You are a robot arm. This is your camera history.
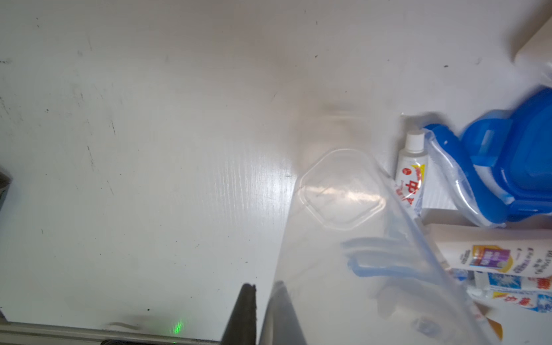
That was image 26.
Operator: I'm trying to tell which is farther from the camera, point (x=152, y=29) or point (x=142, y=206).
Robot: point (x=142, y=206)
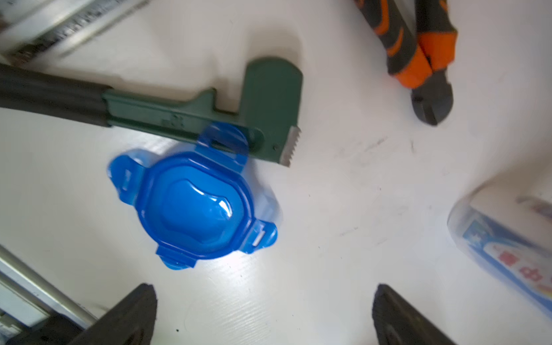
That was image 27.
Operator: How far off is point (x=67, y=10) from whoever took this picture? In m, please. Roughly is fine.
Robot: 0.13 m
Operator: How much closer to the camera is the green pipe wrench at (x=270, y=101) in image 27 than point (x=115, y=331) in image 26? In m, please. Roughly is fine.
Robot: 0.17 m
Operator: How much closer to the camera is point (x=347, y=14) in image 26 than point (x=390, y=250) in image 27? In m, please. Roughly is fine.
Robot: 0.08 m
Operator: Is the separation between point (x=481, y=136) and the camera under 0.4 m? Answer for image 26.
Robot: yes
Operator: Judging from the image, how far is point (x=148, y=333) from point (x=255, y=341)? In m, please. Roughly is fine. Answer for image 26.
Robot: 0.32 m
